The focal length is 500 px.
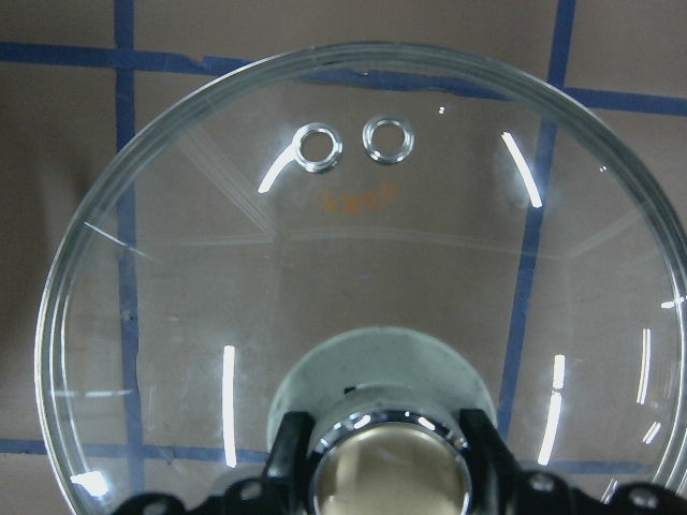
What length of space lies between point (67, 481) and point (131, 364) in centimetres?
14.5

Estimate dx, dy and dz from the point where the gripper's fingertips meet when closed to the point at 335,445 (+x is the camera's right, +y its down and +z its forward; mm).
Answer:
(-14, -8, -28)

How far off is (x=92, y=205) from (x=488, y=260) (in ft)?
0.724

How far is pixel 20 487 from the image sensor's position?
0.321 m

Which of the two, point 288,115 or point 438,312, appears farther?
point 438,312

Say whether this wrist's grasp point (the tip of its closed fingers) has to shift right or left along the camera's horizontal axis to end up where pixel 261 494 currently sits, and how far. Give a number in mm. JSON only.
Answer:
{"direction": "left", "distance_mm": 30}

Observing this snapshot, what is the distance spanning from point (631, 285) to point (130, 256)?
1.049 feet

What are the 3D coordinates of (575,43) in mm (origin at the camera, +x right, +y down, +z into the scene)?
(128, -120, 278)

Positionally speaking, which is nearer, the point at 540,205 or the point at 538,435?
the point at 540,205

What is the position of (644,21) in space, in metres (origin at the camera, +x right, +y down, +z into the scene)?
(0.167, -0.132, 0.277)

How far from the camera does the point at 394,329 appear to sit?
0.161 metres

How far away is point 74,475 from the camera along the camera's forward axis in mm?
189

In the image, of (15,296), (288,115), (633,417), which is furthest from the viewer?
(633,417)

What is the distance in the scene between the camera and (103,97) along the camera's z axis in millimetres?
269

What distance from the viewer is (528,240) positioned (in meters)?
0.312

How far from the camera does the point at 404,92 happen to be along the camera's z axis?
28.0 centimetres

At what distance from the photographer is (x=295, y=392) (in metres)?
0.156

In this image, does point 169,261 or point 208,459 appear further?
point 208,459

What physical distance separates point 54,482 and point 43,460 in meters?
0.016

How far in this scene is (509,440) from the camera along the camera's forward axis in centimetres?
33.0

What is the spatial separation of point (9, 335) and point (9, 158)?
105 millimetres

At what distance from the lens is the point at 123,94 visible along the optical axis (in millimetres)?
270

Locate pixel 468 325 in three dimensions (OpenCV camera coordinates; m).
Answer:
(0.076, 0.042, 0.309)

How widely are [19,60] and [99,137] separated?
5.5 cm

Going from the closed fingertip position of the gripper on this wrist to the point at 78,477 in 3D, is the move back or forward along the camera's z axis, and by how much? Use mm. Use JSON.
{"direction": "forward", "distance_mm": 29}

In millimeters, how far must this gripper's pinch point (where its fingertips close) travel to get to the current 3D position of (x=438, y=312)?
154

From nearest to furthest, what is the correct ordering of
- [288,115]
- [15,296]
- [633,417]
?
[288,115]
[15,296]
[633,417]
